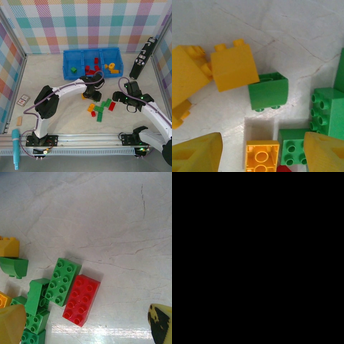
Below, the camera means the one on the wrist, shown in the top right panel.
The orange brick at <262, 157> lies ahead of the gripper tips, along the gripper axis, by 1.0 inches.
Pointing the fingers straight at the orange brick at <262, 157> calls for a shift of 0.0 inches left and 2.0 inches down.
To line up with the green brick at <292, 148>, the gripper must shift right.
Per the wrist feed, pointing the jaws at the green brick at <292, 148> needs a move down.
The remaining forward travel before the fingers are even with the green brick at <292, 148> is 1.2 inches.
